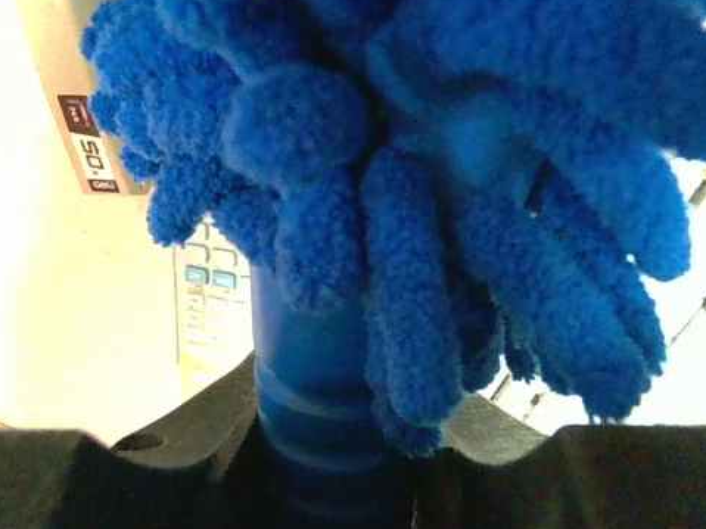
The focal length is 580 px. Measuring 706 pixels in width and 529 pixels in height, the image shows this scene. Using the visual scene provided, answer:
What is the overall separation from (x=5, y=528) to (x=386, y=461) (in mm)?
60

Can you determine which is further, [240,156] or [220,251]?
[220,251]

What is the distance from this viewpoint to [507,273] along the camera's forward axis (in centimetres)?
6.1

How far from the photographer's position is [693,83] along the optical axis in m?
0.048

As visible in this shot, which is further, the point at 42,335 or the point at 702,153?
the point at 42,335

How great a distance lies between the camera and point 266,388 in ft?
0.269

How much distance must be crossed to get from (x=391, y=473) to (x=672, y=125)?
6.0 centimetres

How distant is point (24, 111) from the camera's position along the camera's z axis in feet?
0.852

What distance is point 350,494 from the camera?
0.277 feet

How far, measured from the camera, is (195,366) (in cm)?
27.2

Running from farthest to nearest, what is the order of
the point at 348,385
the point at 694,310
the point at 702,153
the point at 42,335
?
the point at 42,335
the point at 694,310
the point at 348,385
the point at 702,153

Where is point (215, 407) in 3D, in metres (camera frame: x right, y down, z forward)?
(-0.021, 0.022, 0.090)

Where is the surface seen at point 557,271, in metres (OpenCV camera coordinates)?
(0.021, 0.001, 0.061)

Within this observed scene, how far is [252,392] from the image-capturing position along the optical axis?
95 millimetres

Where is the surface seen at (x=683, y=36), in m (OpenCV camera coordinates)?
(0.027, -0.019, 0.048)

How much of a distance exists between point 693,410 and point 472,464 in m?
0.229

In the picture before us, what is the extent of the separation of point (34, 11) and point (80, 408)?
0.218 meters

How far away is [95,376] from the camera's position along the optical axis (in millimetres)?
311

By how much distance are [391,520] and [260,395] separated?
30 mm

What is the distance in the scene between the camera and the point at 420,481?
0.284 ft

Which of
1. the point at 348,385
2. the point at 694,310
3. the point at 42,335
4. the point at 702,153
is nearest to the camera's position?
the point at 702,153

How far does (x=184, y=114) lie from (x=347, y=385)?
0.039m

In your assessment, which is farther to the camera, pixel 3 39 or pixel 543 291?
pixel 3 39
